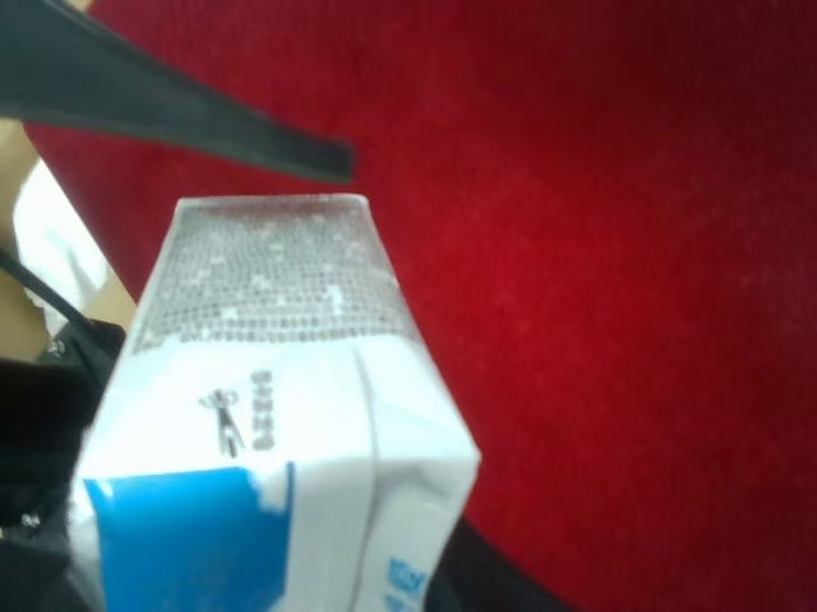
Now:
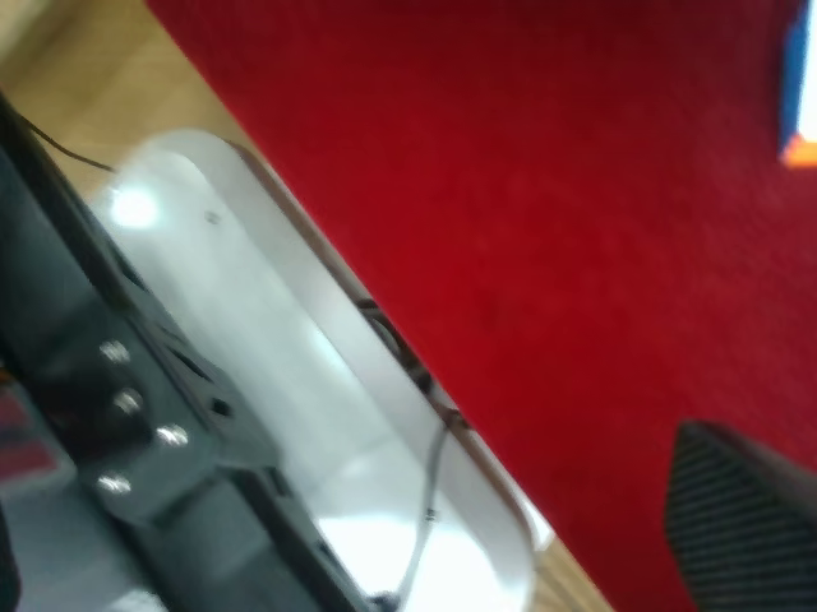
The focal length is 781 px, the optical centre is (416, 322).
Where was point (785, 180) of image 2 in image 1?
out of view
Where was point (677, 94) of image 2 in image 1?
out of view
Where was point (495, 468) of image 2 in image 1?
out of view
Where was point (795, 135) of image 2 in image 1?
out of view
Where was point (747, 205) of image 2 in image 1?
out of view
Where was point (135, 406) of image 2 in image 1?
out of view
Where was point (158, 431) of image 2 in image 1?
out of view
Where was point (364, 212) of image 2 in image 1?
out of view
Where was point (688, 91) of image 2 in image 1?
out of view
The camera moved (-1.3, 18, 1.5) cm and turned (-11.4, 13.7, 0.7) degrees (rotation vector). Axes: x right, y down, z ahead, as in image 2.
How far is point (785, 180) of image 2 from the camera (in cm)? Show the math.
Match in image 1: out of view, so can't triangulate
Depth by eye ≈ 34.6 cm
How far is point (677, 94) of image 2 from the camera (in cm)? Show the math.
Match in image 1: out of view, so can't triangulate
Depth by eye ≈ 35.7 cm
